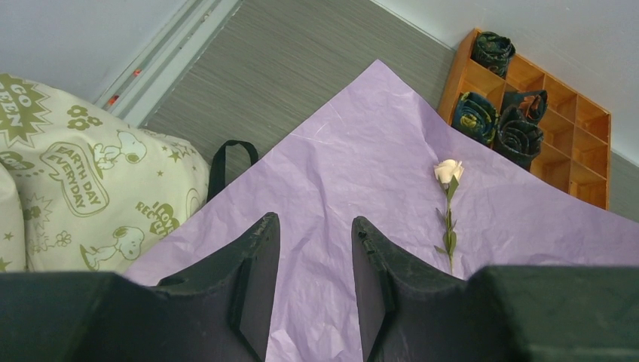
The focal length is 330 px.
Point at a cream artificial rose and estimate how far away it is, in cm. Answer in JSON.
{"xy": [449, 169], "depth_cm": 51.0}
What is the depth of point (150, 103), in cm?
45.6
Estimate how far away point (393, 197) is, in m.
0.508
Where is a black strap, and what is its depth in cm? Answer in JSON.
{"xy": [218, 165], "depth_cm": 40.2}
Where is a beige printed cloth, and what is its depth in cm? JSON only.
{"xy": [109, 179], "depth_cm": 29.7}
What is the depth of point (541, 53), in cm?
62.0
